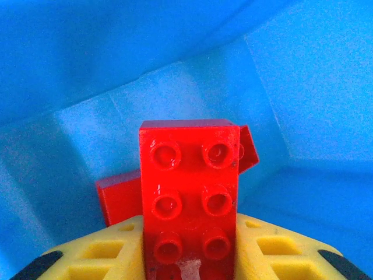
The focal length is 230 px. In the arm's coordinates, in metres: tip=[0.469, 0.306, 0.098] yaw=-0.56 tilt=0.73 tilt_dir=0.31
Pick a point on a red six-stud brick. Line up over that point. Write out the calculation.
Red six-stud brick: pixel (189, 181)
Where the gripper would land: (189, 226)
Error right in the image ≈ -0.012 m
Error up in the image ≈ 0.021 m
Image right, in the arm's axes = (cos(yaw), sin(yaw)) = (cos(-0.56), sin(-0.56)) = (0.847, -0.531)
Image up, in the arm's axes = (-sin(yaw), cos(yaw)) = (0.531, 0.847)
Move = error right × image right + error up × image up = -0.012 × (0.847, -0.531) + 0.021 × (0.531, 0.847) = (0.001, 0.024) m
New position = tip + move = (0.469, 0.306) + (0.001, 0.024) = (0.470, 0.330) m
Distance to move = √(0.001² + 0.024²) = 0.024 m
Lined up before moving (within 0.02 m)? 0.024 ≥ 0.02, so no
